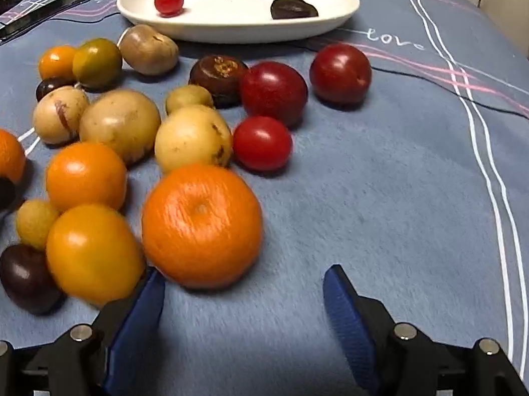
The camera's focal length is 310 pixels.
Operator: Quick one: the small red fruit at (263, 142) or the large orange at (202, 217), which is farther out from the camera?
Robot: The small red fruit
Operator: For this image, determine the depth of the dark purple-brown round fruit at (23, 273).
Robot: Approximately 9.4 cm
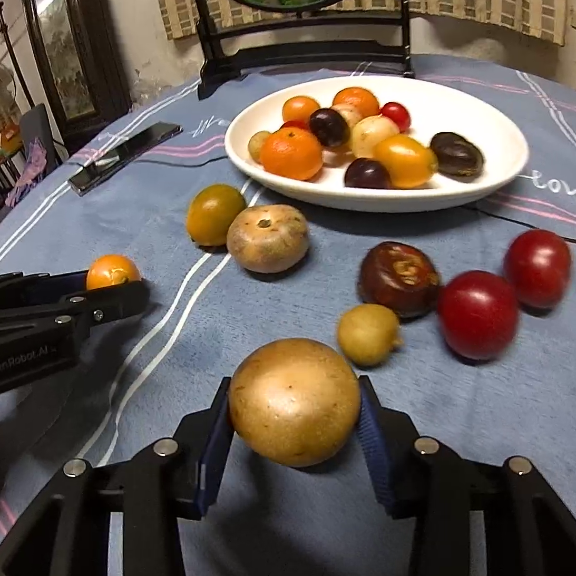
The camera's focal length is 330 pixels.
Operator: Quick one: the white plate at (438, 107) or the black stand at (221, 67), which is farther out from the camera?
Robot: The black stand
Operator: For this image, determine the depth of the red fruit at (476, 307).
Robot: Approximately 11.5 cm
